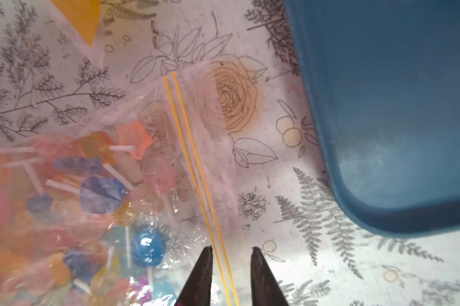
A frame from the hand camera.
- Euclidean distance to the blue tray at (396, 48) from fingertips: 12.1 cm.
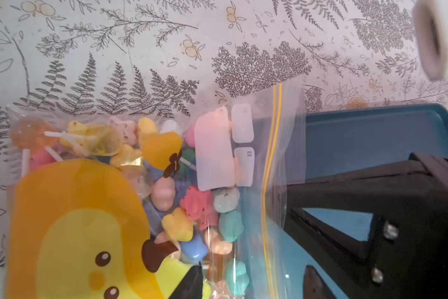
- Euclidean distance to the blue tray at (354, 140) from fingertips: 21.1 cm.
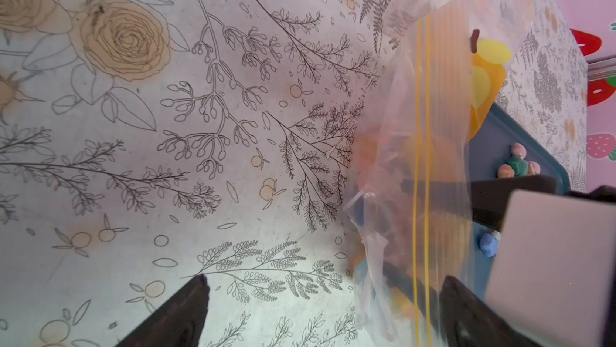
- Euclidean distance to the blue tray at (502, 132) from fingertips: 35.5 cm.
